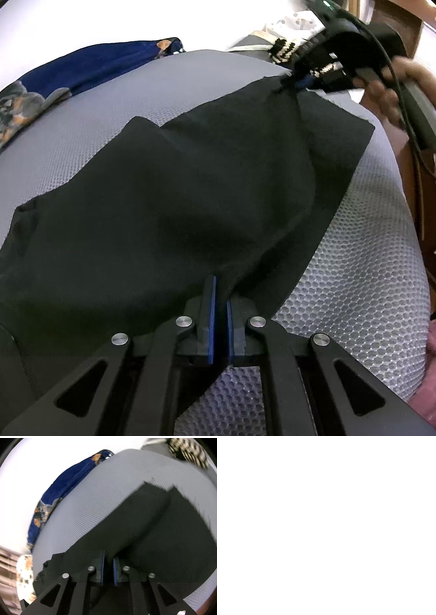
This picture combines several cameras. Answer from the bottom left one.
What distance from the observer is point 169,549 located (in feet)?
0.298

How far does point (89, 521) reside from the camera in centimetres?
20.4

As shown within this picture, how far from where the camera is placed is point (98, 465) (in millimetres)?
329

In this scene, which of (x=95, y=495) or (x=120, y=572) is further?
(x=95, y=495)

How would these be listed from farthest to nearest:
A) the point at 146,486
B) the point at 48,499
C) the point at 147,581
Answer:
1. the point at 48,499
2. the point at 146,486
3. the point at 147,581

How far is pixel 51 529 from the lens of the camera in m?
0.351

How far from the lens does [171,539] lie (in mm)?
93

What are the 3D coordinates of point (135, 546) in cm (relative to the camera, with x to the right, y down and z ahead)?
(4.2, 2.3, 11.9)

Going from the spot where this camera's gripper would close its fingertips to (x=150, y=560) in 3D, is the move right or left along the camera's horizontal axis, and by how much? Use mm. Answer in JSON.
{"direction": "right", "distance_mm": 58}

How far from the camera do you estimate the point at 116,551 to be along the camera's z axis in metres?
0.118

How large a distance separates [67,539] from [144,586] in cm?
23.5

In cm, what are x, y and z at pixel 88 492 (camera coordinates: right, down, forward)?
(-6.9, -13.2, 26.5)

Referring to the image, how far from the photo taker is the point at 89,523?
20.1 cm

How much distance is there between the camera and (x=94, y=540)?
0.155 meters

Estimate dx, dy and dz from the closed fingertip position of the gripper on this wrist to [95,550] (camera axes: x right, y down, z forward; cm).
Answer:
(-2.3, -0.2, 1.6)

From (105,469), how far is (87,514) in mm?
215

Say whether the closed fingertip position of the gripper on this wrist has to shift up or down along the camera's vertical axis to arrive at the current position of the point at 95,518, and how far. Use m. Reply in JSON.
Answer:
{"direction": "up", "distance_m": 0.064}

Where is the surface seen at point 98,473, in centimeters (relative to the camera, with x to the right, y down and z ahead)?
(-4.1, -23.4, 28.8)

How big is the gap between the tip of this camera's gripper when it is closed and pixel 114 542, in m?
0.020

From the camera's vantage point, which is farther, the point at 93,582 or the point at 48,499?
the point at 48,499

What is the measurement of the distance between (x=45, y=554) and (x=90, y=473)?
1.481 ft

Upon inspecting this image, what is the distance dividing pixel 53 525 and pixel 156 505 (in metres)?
0.418

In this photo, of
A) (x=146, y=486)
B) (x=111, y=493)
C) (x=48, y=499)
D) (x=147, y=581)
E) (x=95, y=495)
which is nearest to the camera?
(x=147, y=581)

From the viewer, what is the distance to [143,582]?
0.064m

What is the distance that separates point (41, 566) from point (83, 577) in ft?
1.443

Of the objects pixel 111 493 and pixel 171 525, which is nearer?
pixel 171 525

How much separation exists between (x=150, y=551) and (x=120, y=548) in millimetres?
46
